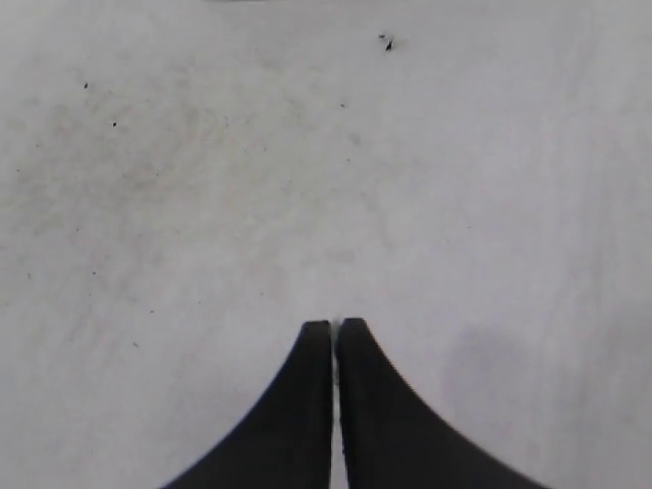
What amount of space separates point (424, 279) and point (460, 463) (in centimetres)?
13.6

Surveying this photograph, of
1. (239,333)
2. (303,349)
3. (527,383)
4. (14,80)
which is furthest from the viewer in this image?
(14,80)

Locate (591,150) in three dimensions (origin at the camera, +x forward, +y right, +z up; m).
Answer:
(0.216, 0.112, 0.031)

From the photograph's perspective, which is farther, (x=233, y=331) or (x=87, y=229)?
(x=87, y=229)

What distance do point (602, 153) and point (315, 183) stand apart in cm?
12.7

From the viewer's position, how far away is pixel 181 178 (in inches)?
10.46

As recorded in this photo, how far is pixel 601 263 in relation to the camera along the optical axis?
189mm

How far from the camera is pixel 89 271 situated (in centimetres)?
24.6

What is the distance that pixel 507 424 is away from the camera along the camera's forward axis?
0.552 feet

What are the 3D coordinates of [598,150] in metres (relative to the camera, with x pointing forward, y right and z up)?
(0.215, 0.115, 0.031)

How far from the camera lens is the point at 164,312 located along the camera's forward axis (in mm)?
224

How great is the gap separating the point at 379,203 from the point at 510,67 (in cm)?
10.0

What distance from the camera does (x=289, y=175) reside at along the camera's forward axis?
249 mm

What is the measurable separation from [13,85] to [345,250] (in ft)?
0.93

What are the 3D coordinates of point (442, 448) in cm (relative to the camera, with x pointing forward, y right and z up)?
(7.2, 1.6, -3.2)

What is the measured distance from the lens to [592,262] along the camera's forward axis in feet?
0.62

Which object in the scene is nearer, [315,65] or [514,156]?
[514,156]

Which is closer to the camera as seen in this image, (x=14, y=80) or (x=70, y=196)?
(x=70, y=196)

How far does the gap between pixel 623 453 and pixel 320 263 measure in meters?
0.13

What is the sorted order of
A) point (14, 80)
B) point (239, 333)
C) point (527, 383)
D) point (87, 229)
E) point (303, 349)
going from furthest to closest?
point (14, 80), point (87, 229), point (239, 333), point (527, 383), point (303, 349)

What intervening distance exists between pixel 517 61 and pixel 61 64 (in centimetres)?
29.8

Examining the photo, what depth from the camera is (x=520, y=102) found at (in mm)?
239

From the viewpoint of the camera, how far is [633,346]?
172 millimetres
